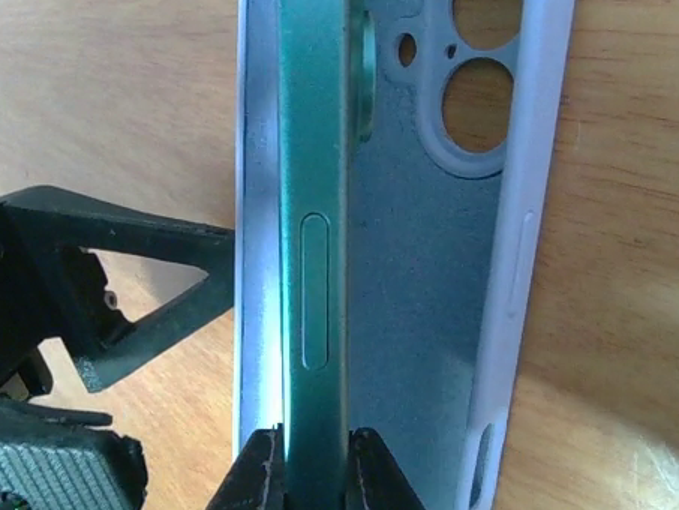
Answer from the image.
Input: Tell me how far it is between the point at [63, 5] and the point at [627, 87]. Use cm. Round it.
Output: ~23 centimeters
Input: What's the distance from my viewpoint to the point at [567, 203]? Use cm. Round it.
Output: ~10 centimeters
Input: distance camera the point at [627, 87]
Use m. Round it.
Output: ~0.09 meters
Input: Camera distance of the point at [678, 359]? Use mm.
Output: ~91 millimeters
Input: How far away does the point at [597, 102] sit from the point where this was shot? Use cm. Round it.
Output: ~9 centimeters
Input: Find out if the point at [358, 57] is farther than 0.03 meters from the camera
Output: yes
